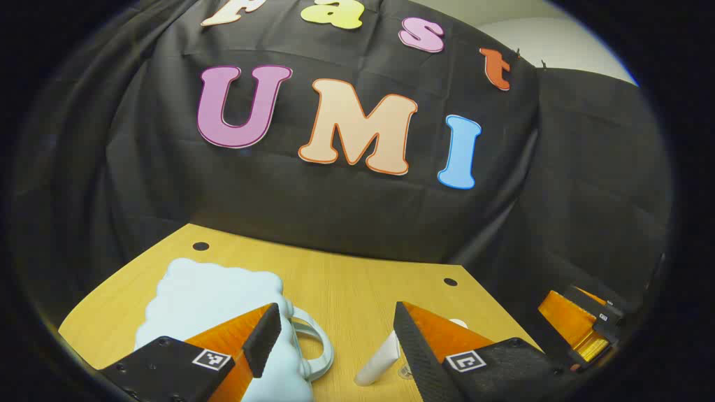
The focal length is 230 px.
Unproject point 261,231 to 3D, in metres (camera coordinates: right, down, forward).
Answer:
(-0.323, 0.116, 0.694)

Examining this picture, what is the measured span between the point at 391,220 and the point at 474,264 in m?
0.475

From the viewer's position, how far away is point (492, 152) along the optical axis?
72.1cm

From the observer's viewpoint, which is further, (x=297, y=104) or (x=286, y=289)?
(x=297, y=104)

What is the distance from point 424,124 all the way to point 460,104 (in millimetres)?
188

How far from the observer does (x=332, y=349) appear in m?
0.294

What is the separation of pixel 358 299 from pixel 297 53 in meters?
0.824

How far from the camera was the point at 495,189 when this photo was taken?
77.2 cm

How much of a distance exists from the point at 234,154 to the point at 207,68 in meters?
0.367

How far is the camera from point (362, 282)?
0.609 m

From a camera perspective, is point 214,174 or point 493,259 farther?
point 493,259

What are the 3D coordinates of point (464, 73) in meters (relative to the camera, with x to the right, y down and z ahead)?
(0.411, -0.549, 0.641)

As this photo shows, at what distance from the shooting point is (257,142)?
59.1 cm

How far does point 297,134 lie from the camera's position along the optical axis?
0.601 meters

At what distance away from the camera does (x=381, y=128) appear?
0.638m

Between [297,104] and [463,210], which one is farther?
[463,210]

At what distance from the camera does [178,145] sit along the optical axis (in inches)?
21.46
